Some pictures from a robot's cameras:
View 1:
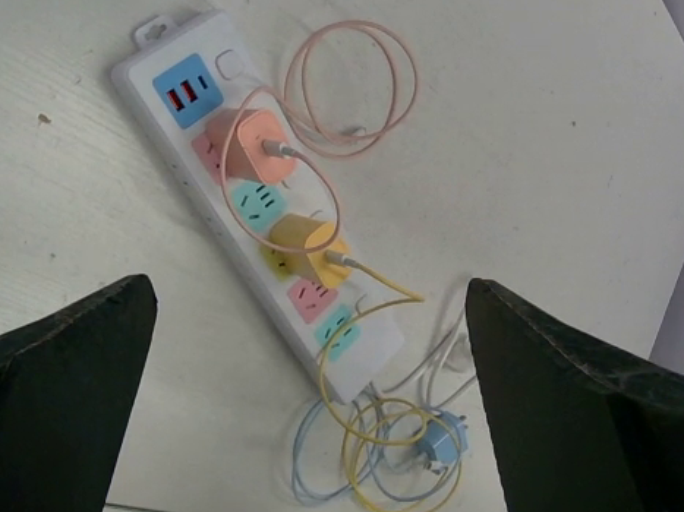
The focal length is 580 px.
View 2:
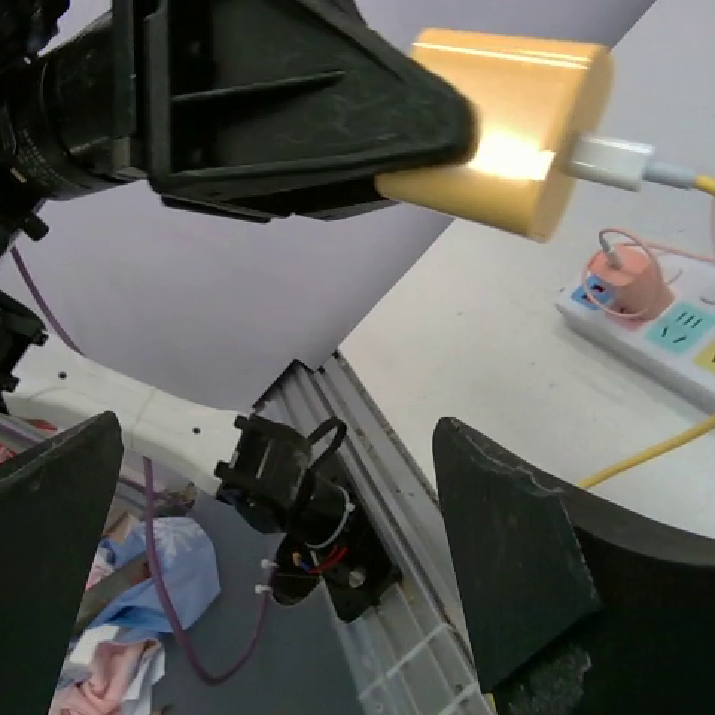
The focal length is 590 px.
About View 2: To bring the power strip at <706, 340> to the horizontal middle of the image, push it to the left.
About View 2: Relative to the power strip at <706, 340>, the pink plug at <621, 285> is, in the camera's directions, 4 centimeters to the left, 4 centimeters up and 2 centimeters forward.
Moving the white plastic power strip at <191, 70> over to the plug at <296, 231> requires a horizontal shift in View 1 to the right.
